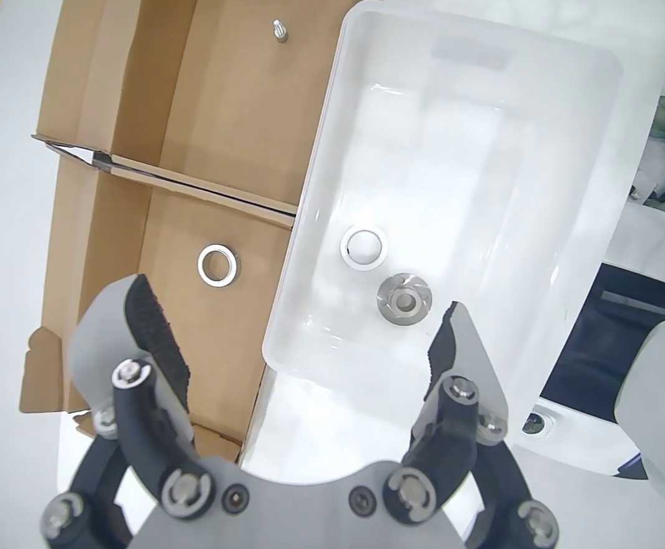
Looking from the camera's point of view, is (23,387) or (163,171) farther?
(23,387)

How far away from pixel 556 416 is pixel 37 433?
6.791 feet

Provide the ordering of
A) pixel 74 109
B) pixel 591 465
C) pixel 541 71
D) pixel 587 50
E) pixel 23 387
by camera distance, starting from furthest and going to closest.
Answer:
1. pixel 591 465
2. pixel 23 387
3. pixel 74 109
4. pixel 541 71
5. pixel 587 50

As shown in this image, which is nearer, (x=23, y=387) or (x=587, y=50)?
(x=587, y=50)

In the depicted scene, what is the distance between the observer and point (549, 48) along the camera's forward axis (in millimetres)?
223

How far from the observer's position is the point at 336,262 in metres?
0.335

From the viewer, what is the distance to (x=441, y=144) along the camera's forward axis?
31.4 centimetres

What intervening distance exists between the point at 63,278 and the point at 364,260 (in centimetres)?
49.2

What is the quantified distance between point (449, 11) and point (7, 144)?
1749mm

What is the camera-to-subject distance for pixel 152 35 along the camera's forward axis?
0.949 feet

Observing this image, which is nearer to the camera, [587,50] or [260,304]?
[587,50]

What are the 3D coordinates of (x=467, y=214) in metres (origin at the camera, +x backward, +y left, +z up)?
(-0.317, -0.135, 0.060)

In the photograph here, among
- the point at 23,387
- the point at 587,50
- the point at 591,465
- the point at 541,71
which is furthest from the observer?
the point at 591,465

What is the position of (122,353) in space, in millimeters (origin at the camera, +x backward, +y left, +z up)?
(-80, 62, -23)

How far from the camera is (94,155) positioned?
0.279m

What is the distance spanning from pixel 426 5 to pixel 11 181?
1.698 meters

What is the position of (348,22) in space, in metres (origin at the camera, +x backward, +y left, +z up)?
(-0.226, -0.012, 0.188)

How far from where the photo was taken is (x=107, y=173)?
295 millimetres

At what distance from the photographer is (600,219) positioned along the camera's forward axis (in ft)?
1.002

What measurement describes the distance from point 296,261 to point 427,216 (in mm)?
149

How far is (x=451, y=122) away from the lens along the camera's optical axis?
31.1cm

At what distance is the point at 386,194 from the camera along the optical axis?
1.063 feet

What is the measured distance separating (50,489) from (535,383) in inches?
84.39
